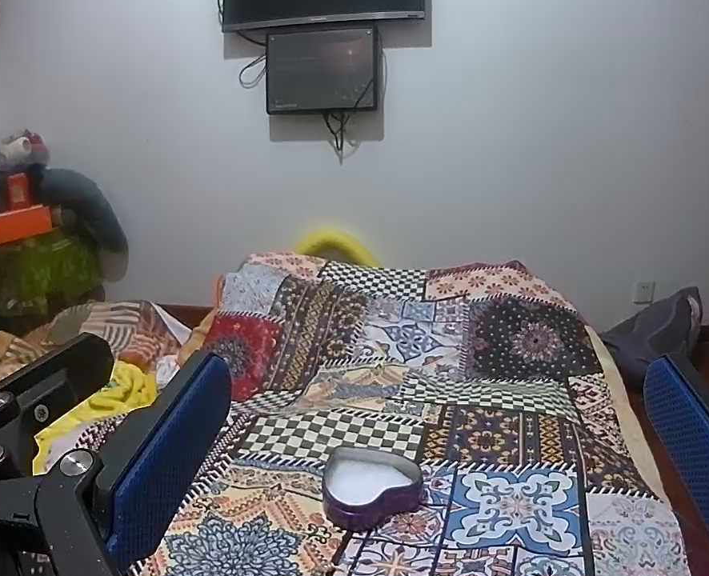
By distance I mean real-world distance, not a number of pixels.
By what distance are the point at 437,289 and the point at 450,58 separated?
2.947 ft

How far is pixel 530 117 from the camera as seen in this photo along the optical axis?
156.0cm

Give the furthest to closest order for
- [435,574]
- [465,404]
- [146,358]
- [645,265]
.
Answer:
1. [645,265]
2. [146,358]
3. [465,404]
4. [435,574]

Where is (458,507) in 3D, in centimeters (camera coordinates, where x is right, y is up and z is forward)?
(9.5, -22.4, 45.6)

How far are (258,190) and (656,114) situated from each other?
1514 millimetres

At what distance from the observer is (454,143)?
163.4 cm

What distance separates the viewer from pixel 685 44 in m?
1.36

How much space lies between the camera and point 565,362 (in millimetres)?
826

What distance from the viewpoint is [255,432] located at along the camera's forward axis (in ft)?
1.93

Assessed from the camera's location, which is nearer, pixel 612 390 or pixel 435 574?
pixel 435 574

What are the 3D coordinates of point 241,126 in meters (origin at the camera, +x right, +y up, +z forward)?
(-0.430, 0.579, 1.722)

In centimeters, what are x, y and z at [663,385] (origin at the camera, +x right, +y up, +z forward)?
(7.0, -2.5, 9.7)

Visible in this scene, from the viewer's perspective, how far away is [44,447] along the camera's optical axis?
60.5cm

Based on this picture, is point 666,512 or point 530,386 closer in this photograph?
point 666,512

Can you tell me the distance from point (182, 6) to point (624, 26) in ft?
5.46

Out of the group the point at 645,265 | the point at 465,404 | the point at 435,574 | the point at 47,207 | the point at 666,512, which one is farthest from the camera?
the point at 645,265

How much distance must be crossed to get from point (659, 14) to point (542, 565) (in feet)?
6.00

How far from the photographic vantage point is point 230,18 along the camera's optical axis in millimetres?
1518

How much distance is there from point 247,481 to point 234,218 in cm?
145.4

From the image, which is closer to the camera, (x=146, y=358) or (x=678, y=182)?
(x=146, y=358)

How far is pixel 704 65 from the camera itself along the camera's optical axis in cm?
136.9

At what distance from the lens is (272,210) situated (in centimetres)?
181.4

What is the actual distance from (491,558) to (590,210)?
157.1cm
